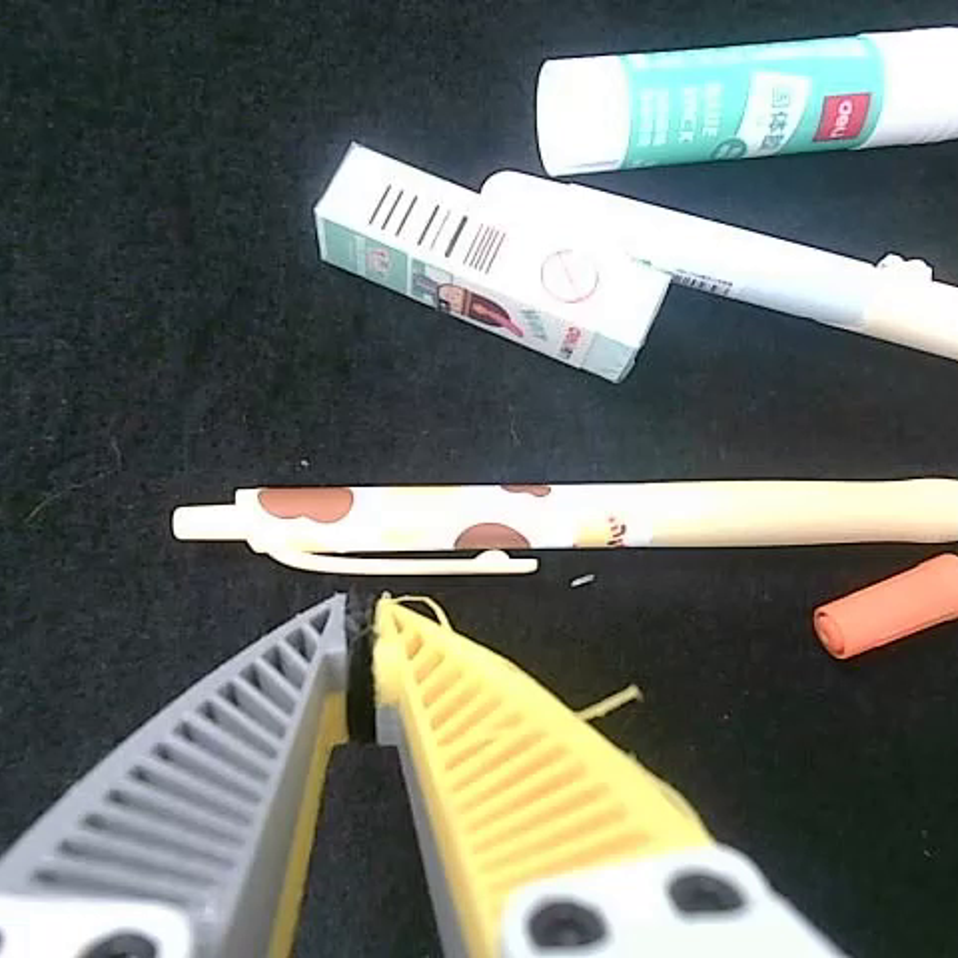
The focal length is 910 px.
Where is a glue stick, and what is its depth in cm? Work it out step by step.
Position in the image: (765, 104)
Edge pixels: (760, 44), (770, 157)
Size in the image = √((770 - 760)² + (157 - 44)²) = 113 px
Real size ≈ 2.1 cm
Depth = focal length × real size / size in the image = 910 × 2.1 / 113 = 16.9 cm
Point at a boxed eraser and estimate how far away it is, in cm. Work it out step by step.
Position in the image: (487, 262)
Edge pixels: (325, 193), (647, 329)
Size in the image = √((647 - 325)² + (329 - 193)²) = 350 px
Real size ≈ 6.2 cm
Depth = focal length × real size / size in the image = 910 × 6.2 / 350 = 16.1 cm
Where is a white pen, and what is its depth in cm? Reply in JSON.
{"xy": [839, 290], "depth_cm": 16.6}
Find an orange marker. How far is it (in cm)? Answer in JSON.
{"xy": [957, 587], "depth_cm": 15.5}
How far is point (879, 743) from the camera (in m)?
0.154
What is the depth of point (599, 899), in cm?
7.3
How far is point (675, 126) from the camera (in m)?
0.175
